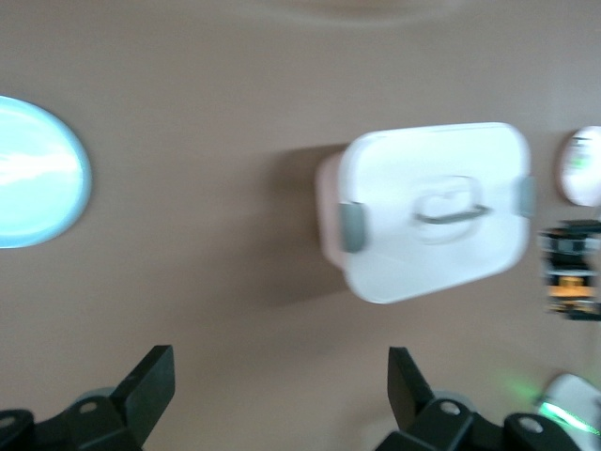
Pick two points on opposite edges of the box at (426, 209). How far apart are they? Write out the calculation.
True size ≈ 24.1 cm
Endpoints: (418, 127), (434, 291)
Size in pixels = √((434 - 418)² + (291 - 127)²) = 165 px
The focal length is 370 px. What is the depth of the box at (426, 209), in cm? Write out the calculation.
Depth = focal length · true size / size in pixels = 370 · 24.1 / 165 = 54.0 cm
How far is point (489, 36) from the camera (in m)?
0.71
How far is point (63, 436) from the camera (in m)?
0.10
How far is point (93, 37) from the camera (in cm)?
47.1
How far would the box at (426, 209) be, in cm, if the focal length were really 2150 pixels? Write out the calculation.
Depth = focal length · true size / size in pixels = 2150 · 24.1 / 165 = 314.0 cm
